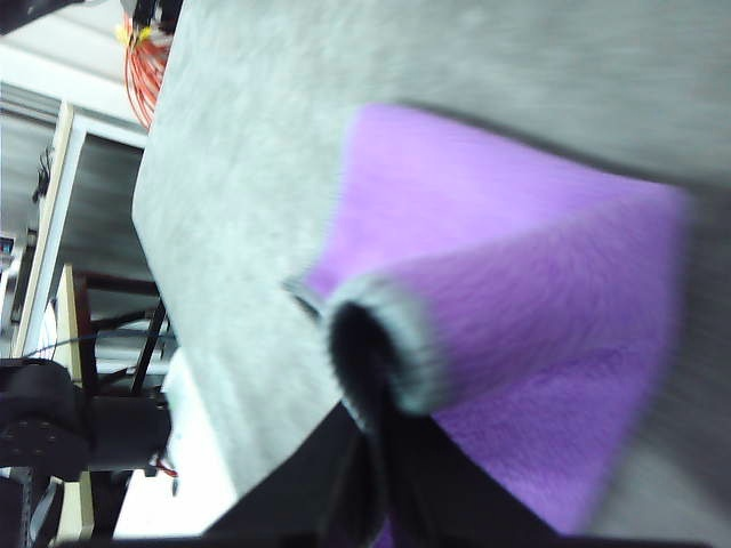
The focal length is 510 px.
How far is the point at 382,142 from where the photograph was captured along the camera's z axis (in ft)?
0.742

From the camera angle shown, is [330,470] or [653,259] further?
[653,259]

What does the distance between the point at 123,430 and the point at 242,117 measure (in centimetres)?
27.6

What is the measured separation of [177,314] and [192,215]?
94 mm

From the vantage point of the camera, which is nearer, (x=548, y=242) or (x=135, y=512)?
(x=548, y=242)

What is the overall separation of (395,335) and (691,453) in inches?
3.50

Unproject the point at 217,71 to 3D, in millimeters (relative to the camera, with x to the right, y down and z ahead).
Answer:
(-151, -192, 495)

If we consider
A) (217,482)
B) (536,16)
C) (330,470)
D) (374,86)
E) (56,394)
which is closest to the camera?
(330,470)

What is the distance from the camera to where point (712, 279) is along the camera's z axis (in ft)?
0.421

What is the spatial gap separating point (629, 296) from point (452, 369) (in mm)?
59

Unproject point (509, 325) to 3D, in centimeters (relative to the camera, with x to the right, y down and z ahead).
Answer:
(2.6, 1.0, 10.0)

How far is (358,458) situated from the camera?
9.0 cm

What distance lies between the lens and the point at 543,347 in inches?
4.21

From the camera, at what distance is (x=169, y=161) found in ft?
1.947

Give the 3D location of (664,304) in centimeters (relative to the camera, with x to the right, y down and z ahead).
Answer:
(7.3, 0.8, 13.1)

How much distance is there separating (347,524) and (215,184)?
410mm

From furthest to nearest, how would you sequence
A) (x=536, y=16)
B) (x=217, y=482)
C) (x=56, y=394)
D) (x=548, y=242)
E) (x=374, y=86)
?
(x=56, y=394)
(x=217, y=482)
(x=374, y=86)
(x=536, y=16)
(x=548, y=242)

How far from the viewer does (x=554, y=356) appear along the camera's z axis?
0.111 m

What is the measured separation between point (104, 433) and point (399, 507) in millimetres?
409

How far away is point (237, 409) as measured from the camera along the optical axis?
13.50 inches

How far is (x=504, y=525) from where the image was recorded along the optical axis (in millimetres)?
68

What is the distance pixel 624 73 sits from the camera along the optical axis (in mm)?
156

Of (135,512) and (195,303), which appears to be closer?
(195,303)
